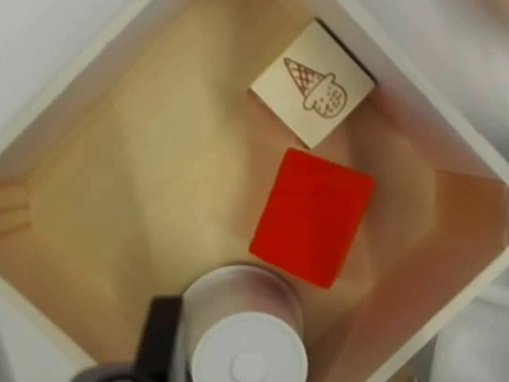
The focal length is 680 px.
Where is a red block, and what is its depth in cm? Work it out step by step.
Position in the image: (310, 217)
Edge pixels: (289, 274), (333, 161)
Size in pixels = √((333 - 289)² + (274 - 161)²) = 121 px
Real size ≈ 4.1 cm
Depth = focal length · real size / size in pixels = 680 · 4.1 / 121 = 23.0 cm
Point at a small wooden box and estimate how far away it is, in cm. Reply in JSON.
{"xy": [103, 177], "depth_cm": 25.7}
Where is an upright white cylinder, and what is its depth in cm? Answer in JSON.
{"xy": [247, 367], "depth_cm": 21.9}
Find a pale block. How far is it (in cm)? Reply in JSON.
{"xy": [312, 85], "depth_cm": 22.5}
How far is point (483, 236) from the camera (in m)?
0.222
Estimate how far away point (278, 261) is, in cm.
23.5
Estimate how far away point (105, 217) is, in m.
0.259
